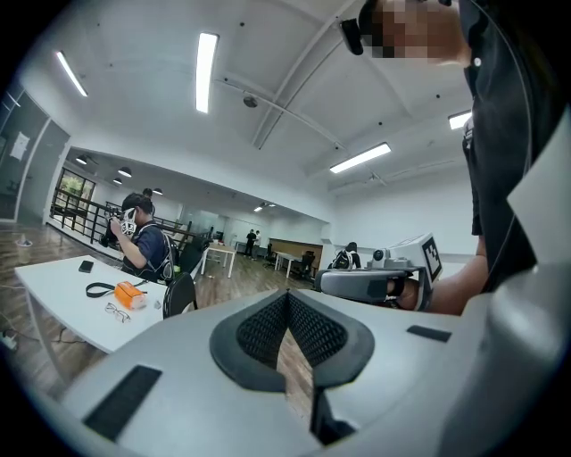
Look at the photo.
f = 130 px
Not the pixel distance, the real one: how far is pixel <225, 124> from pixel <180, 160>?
1.30 metres
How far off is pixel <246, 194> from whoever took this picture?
2.98 metres
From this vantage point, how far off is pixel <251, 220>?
6.45 metres
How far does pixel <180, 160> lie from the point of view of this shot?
2.30 metres
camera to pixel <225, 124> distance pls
2.55 metres
